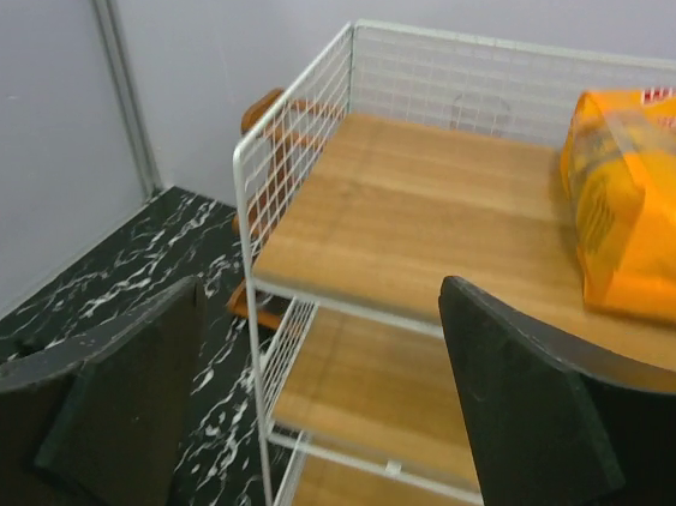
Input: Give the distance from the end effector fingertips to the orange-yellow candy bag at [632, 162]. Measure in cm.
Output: That's about 16.7 centimetres.
